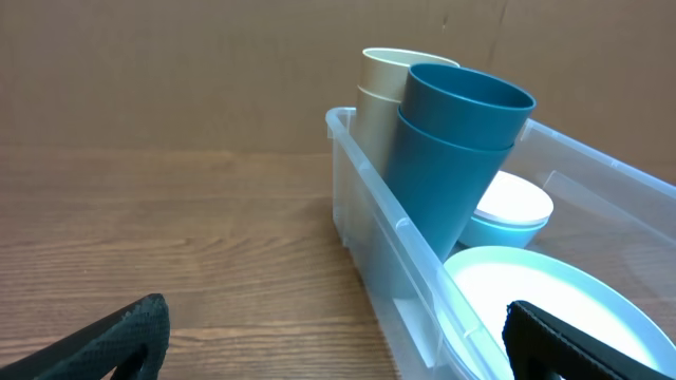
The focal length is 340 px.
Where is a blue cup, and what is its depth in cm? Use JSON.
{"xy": [463, 106], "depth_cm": 21.1}
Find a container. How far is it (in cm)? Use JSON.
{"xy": [608, 233], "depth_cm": 35.1}
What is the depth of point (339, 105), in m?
0.593
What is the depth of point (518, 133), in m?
0.230
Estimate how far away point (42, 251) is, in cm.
34.0
